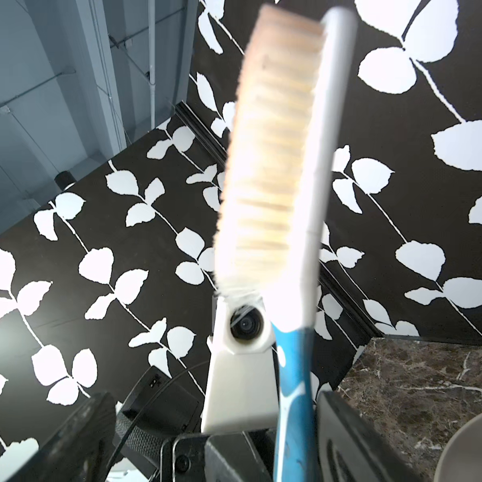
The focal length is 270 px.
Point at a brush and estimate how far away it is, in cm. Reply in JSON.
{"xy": [291, 92], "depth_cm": 8.9}
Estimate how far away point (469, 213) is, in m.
0.46
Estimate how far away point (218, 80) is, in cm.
69.2
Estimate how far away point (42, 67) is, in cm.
219.2
